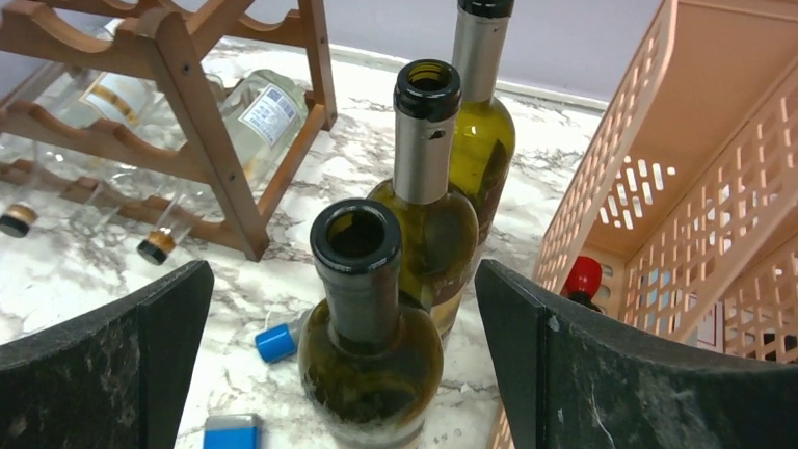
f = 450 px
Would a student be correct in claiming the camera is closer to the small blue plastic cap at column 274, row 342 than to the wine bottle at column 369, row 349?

No

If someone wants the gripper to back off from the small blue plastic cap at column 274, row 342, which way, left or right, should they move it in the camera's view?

Right

